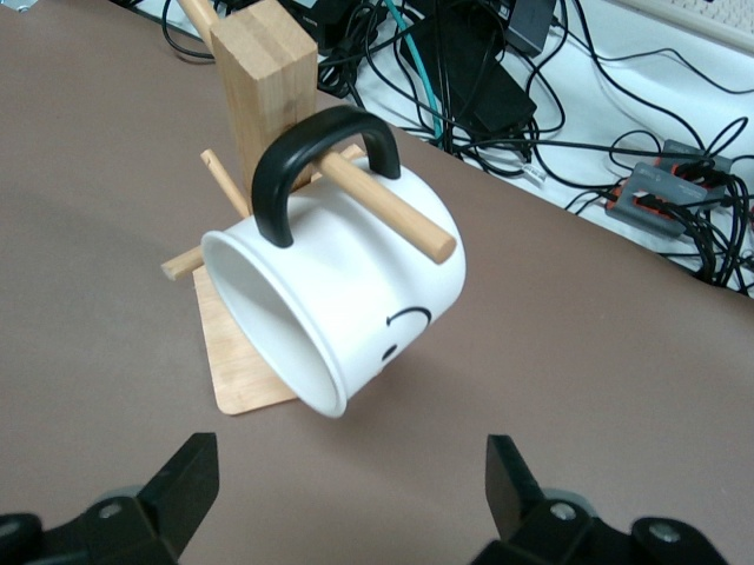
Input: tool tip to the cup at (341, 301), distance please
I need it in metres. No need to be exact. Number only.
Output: 0.06
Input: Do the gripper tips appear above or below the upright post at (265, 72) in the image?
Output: below
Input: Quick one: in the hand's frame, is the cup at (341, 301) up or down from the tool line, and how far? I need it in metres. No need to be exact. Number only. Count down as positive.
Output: -0.06
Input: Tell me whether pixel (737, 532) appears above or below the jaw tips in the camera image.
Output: below
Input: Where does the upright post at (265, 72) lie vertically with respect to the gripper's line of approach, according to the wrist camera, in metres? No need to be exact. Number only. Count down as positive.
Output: -0.13
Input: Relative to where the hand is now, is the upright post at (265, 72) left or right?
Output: left
